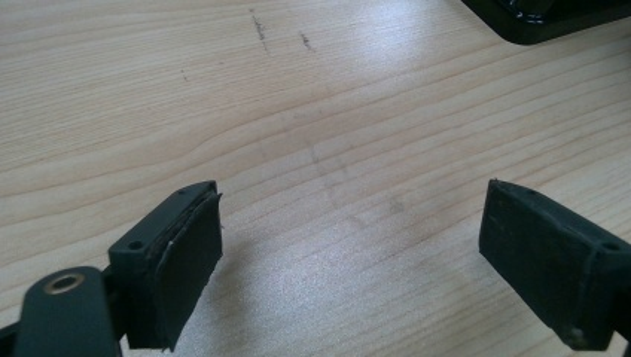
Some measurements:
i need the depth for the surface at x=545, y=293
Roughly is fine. Approximately 3 inches.
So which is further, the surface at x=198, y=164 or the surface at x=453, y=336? The surface at x=198, y=164 lies farther out.
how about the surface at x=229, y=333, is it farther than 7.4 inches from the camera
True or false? False.
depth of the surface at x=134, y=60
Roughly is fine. The depth is 6 inches.
